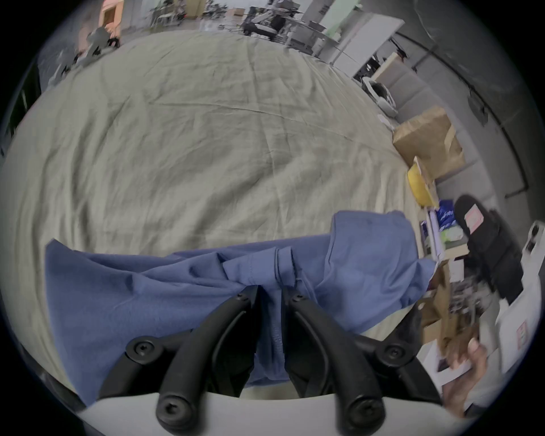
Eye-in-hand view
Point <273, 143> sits 189 mm from the camera.
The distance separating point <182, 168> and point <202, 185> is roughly 28 mm.
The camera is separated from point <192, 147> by 145 mm.
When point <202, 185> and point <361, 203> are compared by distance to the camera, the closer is point <202, 185>.
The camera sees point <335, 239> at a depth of 161 mm.
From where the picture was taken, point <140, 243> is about 102 mm away.
